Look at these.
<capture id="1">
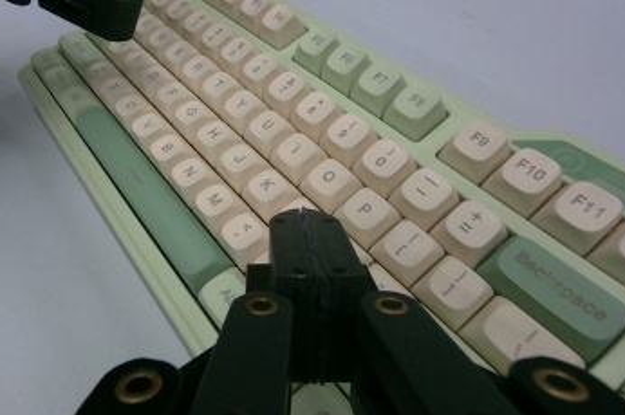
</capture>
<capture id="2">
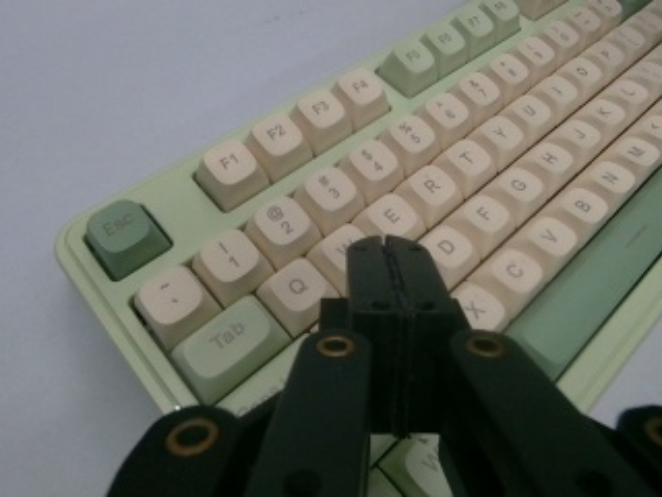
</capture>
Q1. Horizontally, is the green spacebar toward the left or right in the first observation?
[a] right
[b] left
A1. b

